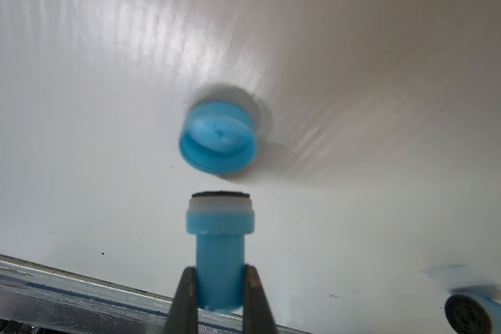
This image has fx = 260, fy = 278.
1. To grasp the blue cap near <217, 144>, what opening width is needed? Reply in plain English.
Close to 2.6 cm.
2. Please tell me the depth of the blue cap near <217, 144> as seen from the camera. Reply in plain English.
Close to 8.9 cm.
